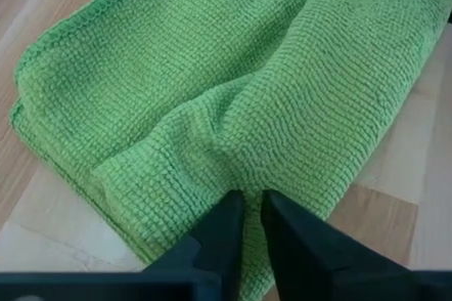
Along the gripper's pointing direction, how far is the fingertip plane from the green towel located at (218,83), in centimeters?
3.0 centimeters

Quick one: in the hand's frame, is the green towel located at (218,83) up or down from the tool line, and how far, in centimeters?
3.6 centimeters up

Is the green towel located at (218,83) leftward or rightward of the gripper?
left

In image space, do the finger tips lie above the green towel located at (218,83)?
no

